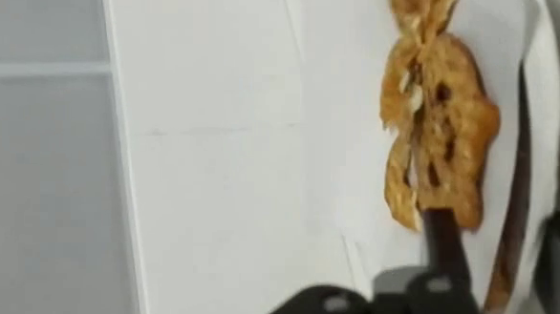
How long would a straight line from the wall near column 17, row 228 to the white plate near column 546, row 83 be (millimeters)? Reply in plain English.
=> Somewhere around 275 millimetres.
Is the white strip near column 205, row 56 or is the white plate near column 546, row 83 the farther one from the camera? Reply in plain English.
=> The farther one is the white strip.
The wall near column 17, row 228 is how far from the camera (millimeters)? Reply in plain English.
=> I'd estimate 359 millimetres.
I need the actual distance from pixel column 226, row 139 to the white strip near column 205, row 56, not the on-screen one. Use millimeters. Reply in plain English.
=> It comes to 55 millimetres.
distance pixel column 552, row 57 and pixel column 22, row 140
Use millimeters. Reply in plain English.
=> Approximately 290 millimetres.
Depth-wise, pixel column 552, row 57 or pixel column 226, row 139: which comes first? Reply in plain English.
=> Closer: pixel column 552, row 57
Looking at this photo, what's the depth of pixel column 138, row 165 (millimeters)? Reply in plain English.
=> About 383 millimetres from the camera.
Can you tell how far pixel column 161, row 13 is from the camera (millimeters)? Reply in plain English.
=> Somewhere near 427 millimetres.
